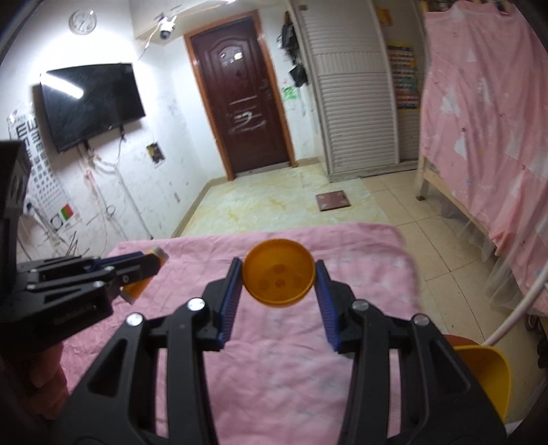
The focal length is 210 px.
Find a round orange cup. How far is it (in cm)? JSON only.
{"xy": [279, 276], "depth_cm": 11.7}
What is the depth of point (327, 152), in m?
1.876
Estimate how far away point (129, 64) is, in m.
1.066
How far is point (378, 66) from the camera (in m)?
1.376
